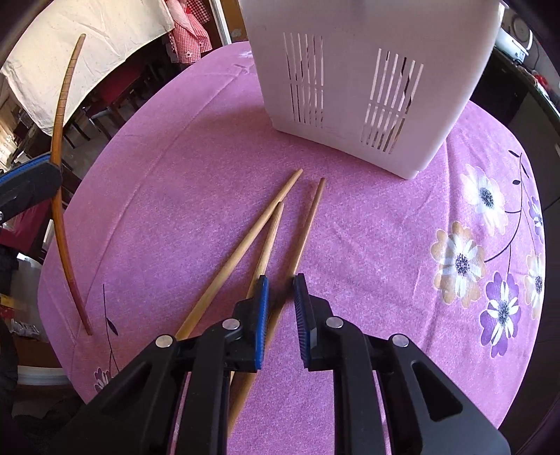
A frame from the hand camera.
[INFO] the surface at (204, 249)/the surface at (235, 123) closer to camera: The surface at (204, 249).
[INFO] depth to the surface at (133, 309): 5.3in.
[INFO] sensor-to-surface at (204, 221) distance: 6.0in.
